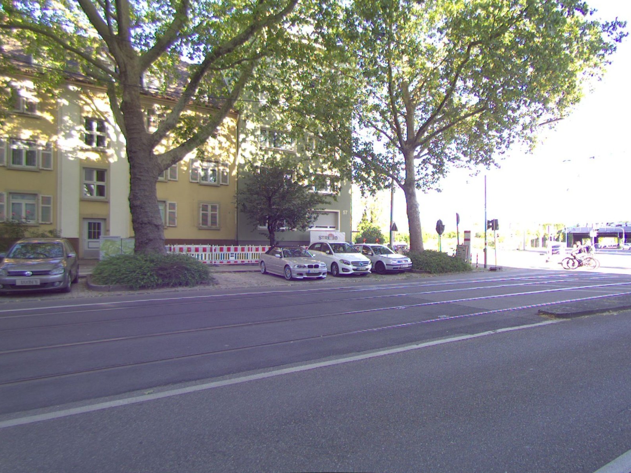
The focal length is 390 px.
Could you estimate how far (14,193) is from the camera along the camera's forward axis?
2229cm

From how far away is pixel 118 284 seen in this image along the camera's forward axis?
12546 millimetres

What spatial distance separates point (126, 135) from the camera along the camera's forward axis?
14.3 m

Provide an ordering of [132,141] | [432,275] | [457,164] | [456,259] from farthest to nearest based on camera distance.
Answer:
1. [457,164]
2. [456,259]
3. [432,275]
4. [132,141]

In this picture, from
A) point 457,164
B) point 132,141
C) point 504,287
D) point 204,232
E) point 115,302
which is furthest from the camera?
point 457,164

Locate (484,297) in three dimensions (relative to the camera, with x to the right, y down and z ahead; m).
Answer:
(4.31, 1.49, 9.69)

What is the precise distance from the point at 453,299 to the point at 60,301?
9.20m

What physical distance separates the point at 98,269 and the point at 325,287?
785cm

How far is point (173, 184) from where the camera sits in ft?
86.2

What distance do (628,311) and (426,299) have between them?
413 centimetres

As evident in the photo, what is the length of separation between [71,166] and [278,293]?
1924cm

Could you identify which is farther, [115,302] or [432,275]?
[432,275]

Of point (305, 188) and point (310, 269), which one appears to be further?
point (305, 188)

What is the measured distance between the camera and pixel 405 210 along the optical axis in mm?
22585

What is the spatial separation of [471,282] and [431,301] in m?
5.12

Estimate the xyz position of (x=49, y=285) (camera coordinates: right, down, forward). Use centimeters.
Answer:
(-752, 134, 1138)

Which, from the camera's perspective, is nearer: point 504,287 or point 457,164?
point 504,287

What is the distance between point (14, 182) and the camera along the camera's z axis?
2209 cm

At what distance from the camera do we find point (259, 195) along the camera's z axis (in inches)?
1135

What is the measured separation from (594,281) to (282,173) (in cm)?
1949

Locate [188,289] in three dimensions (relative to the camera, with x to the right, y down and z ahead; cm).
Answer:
(-382, 154, 1192)

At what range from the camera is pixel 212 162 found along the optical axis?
91.5ft

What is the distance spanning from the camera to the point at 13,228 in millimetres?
21925
